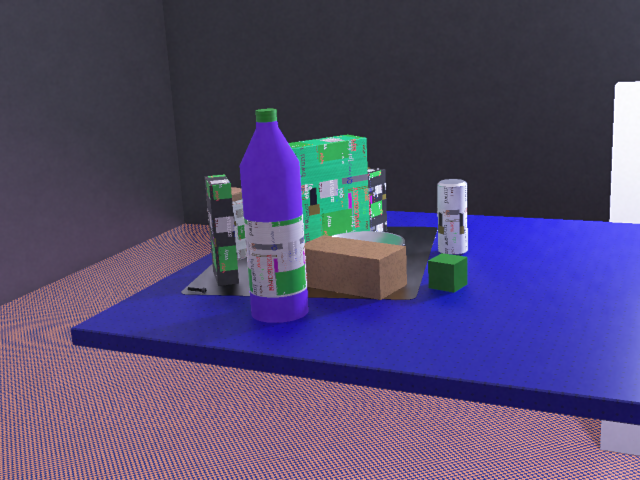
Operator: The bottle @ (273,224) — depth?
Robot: 1.20 m
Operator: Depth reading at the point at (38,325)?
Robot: 3.94 m
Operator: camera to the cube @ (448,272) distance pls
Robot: 1.33 m
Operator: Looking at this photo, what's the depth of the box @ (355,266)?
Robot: 1.32 m
